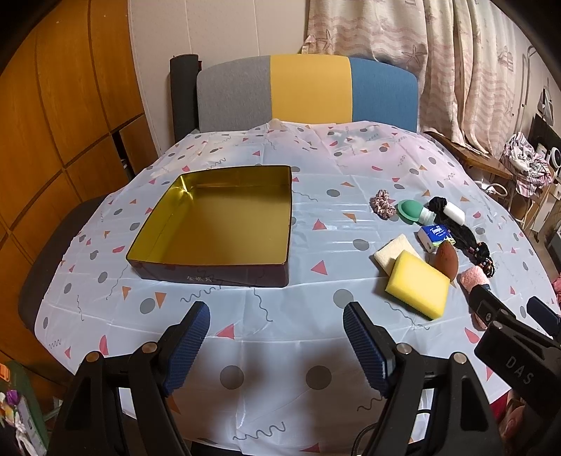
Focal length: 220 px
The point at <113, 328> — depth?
10.5 inches.
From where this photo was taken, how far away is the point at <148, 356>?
2.6 inches.
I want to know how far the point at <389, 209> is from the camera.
15.8 inches.
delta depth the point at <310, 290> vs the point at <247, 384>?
3.5 inches.
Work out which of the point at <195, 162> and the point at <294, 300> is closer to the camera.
The point at <294, 300>.
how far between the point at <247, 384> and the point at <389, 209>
16.0 inches.
